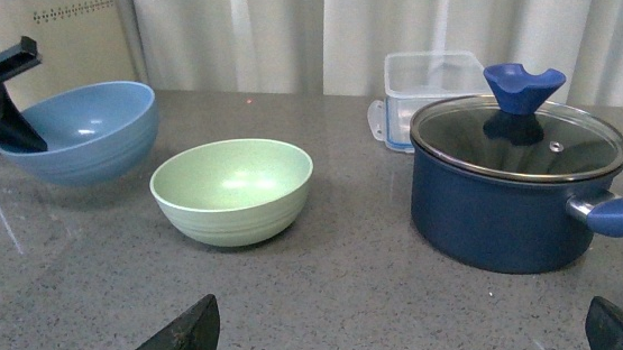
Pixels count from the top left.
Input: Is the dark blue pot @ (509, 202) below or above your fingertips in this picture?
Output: above
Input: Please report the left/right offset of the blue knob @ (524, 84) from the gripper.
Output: 12.0 cm to the right
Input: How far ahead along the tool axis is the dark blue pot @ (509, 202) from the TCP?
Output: 20.2 cm
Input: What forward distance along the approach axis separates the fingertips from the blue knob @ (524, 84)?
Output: 27.1 cm
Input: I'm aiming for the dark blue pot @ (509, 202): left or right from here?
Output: right
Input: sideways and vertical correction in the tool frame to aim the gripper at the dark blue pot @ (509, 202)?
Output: 9.9 cm to the right and 8.7 cm down
